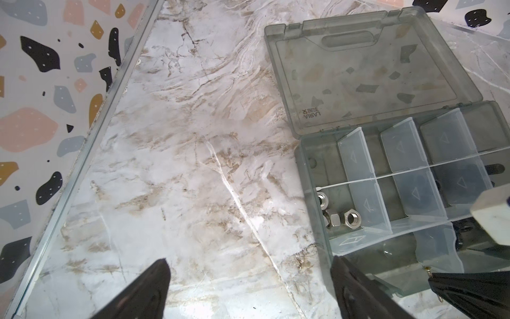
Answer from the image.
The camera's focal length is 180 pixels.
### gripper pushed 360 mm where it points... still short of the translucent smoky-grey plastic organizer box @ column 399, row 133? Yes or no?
no

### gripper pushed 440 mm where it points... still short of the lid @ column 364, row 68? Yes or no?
no

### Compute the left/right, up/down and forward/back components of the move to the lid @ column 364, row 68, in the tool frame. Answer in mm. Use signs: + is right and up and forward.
(201, 94, 289)

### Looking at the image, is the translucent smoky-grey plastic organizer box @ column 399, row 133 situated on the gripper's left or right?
right

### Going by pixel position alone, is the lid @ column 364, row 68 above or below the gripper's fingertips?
above

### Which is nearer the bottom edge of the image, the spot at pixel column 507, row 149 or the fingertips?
the fingertips

